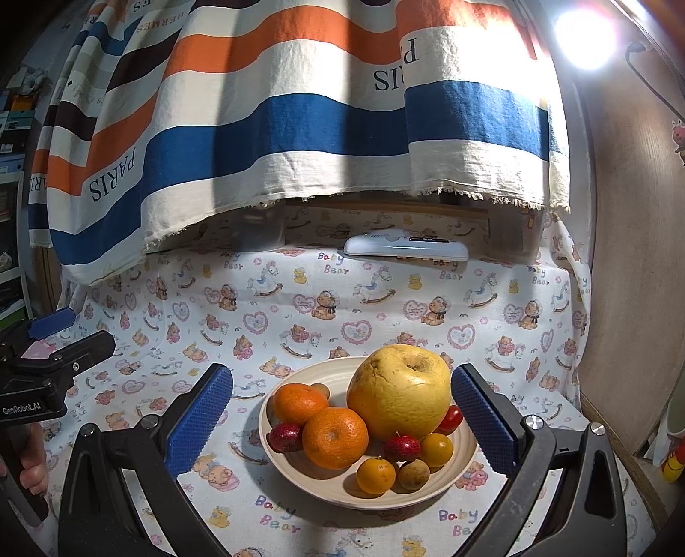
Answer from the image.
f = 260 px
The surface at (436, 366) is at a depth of 197mm.
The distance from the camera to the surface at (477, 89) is 168mm.
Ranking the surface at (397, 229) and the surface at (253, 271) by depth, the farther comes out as the surface at (397, 229).
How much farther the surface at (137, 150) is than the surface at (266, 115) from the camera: 33mm.
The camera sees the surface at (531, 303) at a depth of 270mm.
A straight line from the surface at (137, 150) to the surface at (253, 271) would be 255mm long.
